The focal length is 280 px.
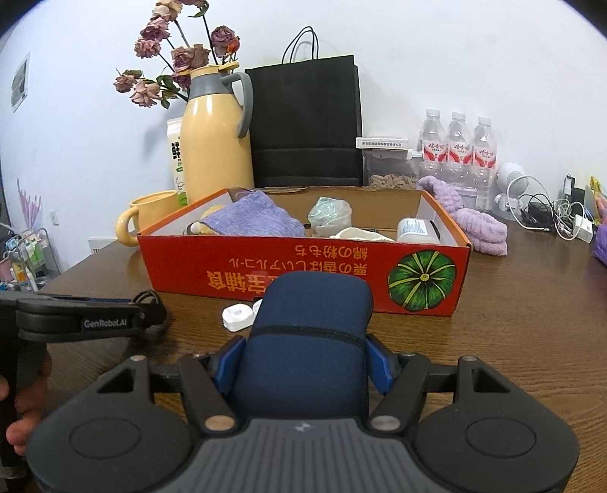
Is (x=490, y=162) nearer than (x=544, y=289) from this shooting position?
No

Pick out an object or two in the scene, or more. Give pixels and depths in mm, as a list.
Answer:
- navy pouch [311,334]: 117 mm

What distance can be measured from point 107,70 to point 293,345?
1.21 m

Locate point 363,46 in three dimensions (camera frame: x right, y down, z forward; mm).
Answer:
(138, -531, 490)

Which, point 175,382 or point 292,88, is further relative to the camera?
point 292,88

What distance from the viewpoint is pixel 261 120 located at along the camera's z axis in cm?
55.2

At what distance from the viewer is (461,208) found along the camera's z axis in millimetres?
422

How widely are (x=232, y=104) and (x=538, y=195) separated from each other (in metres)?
0.71

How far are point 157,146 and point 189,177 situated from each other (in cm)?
44.1

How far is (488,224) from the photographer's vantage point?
0.33 metres

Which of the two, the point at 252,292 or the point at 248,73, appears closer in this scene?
the point at 252,292

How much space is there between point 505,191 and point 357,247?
53.7 centimetres

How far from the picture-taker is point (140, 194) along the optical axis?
2.825ft

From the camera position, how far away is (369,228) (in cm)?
43.7

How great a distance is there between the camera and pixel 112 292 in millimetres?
304

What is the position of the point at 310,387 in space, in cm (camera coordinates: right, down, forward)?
(0.3, 4.3, 10.1)

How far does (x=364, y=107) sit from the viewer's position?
56.6 centimetres

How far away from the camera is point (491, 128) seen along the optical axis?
0.49 m
